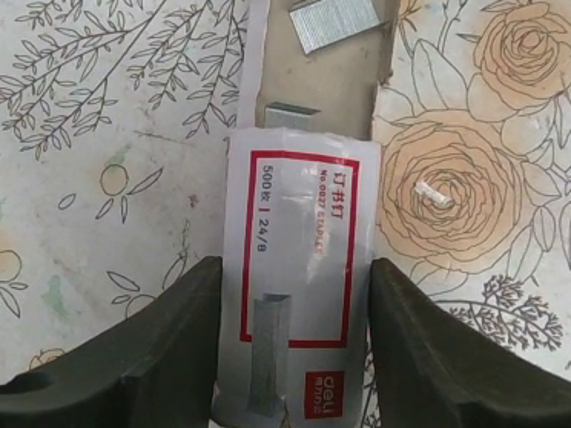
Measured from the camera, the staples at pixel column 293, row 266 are 131 mm away.
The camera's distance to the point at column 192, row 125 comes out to 161 mm.
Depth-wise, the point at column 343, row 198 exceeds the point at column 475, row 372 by 53 mm.
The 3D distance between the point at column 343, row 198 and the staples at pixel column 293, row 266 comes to 19 mm.
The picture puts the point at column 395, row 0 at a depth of 154 mm.
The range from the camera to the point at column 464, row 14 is 152 mm.
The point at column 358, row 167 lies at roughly 136 mm from the camera.
